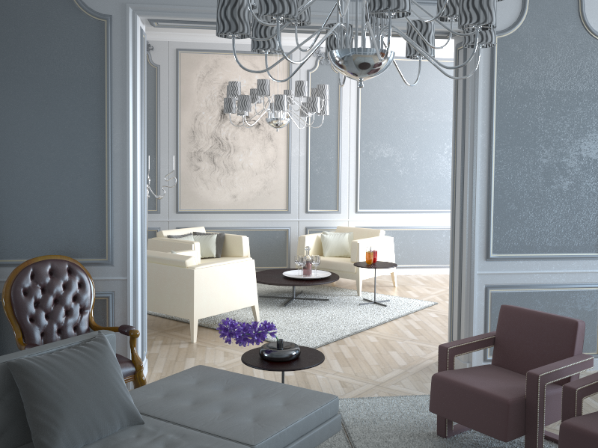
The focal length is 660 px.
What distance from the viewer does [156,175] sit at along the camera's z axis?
24.6ft

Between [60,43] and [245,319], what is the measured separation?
277 cm

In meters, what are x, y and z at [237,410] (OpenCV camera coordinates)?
(-0.24, 0.74, 2.70)

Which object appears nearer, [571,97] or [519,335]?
[519,335]

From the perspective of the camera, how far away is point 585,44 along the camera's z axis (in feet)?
13.5

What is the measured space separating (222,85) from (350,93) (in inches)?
57.9

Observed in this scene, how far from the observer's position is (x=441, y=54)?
770 centimetres

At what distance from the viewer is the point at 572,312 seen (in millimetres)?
4286

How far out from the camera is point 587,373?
4283mm

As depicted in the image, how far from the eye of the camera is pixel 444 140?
25.6ft

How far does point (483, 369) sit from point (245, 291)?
101 inches

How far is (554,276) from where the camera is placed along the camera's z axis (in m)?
4.25

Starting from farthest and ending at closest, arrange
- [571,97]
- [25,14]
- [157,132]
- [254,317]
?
[157,132] → [254,317] → [571,97] → [25,14]

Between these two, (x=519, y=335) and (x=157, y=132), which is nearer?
(x=519, y=335)

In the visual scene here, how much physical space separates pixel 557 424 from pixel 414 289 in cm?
362

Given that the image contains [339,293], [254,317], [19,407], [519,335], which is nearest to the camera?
[19,407]

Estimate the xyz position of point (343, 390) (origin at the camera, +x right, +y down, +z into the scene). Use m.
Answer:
(0.26, 0.99, 3.99)

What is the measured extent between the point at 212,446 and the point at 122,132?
2.12 metres

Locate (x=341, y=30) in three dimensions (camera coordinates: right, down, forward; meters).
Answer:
(0.15, -0.66, 2.24)

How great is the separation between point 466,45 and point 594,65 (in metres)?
2.21

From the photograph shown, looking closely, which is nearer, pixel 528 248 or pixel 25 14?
pixel 25 14

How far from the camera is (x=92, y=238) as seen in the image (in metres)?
3.92

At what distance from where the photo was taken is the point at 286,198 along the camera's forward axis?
25.2 feet
